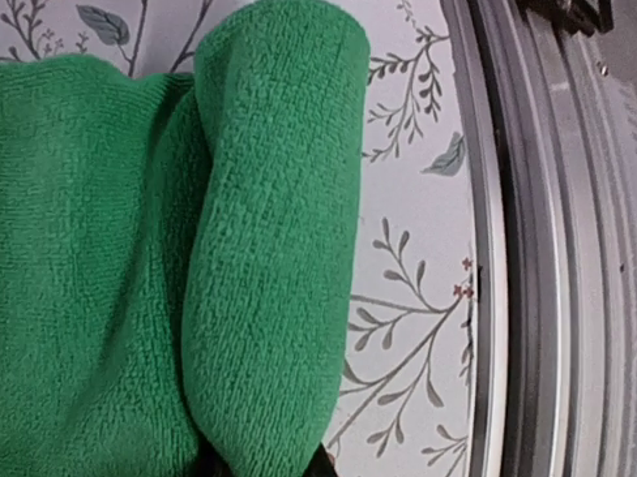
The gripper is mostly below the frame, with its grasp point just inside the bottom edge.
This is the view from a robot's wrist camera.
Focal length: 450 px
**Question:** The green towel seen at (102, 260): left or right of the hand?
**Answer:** left

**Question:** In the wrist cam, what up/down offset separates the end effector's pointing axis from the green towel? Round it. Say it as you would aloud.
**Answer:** up by four centimetres

